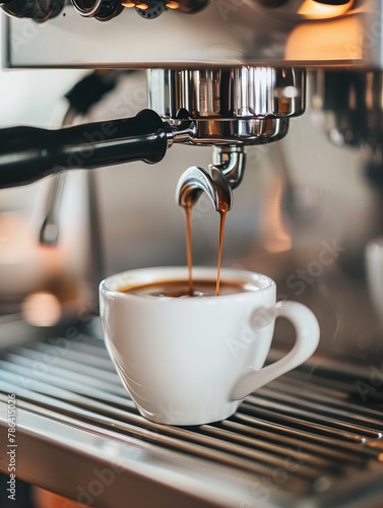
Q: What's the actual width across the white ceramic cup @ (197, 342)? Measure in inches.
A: Probably around 3.1 inches.
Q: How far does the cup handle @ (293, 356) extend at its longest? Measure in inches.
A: I'd say 1.7 inches.
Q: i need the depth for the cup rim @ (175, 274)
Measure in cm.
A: The camera is 52.6 centimeters from the cup rim @ (175, 274).
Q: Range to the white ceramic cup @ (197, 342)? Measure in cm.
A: Roughly 46.6 centimeters.
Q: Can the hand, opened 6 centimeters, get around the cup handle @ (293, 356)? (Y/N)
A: Y
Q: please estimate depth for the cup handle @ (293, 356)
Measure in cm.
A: Looks like 47.4 centimeters.
